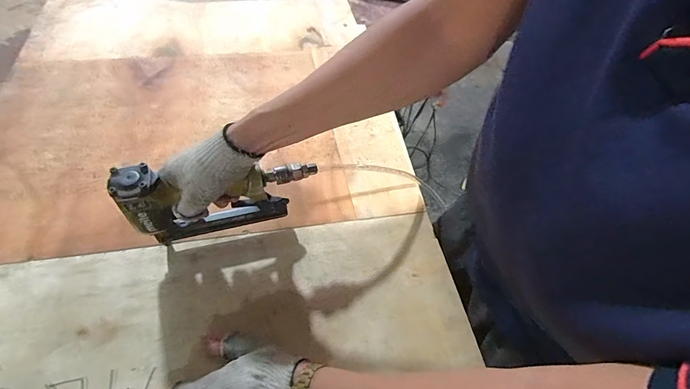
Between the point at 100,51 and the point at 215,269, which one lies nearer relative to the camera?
the point at 215,269

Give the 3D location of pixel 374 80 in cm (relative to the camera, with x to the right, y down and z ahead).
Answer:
(2.9, -11.2, 36.5)

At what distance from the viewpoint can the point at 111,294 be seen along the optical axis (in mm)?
473

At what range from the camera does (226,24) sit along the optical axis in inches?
32.35

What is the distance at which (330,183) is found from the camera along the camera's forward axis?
598 millimetres

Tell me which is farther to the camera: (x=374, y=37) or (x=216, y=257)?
(x=216, y=257)

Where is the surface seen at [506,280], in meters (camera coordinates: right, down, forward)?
(0.143, 0.076, 0.329)

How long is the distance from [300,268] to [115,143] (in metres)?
0.38

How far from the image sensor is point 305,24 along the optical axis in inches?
33.15

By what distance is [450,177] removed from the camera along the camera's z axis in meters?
1.64

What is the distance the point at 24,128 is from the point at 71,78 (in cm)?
13.4

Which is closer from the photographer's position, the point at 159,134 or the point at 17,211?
the point at 17,211

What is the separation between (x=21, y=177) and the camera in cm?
56.0

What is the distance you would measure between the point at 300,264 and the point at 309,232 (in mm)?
51

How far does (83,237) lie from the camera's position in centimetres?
51.3

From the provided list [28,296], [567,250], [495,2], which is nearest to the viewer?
[567,250]

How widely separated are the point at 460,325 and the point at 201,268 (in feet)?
1.16

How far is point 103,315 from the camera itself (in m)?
0.46

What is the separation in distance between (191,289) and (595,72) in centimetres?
48.0

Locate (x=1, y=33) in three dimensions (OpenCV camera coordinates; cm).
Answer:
(-72.4, -34.0, 78.3)

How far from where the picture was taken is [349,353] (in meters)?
0.46

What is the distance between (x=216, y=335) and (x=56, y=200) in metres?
0.33

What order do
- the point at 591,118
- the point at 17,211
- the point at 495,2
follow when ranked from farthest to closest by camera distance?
1. the point at 17,211
2. the point at 495,2
3. the point at 591,118
